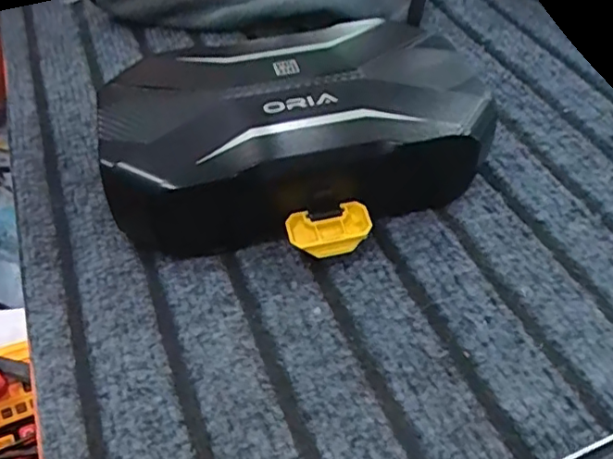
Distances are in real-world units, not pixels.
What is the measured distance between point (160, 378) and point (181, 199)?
73 mm

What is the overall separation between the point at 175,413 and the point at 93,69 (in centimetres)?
25.3

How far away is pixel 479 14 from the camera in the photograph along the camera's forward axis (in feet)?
1.365

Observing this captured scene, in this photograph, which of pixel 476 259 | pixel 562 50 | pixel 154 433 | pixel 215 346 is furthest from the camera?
pixel 562 50

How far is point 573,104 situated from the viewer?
0.344 meters

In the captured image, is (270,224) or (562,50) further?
(562,50)

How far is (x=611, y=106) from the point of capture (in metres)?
0.341

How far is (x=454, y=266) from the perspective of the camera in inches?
10.46

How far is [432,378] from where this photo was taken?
229 millimetres

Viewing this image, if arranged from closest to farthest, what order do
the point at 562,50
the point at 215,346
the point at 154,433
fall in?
the point at 154,433 → the point at 215,346 → the point at 562,50

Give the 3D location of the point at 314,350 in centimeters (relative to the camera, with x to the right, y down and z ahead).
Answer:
(0.3, 4.9, 23.9)

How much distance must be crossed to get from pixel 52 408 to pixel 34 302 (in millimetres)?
54

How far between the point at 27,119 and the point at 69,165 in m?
0.055

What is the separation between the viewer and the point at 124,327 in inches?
9.74

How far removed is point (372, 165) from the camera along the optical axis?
0.257m

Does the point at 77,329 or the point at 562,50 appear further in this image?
the point at 562,50

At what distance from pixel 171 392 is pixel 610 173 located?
0.242 metres

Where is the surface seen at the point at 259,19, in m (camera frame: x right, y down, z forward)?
(-0.031, -0.139, 0.388)

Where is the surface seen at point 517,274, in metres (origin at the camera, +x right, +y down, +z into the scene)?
(0.094, 0.020, 0.263)

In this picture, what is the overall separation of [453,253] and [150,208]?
0.138 meters

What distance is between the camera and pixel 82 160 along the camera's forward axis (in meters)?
0.315

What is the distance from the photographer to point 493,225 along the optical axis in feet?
0.925
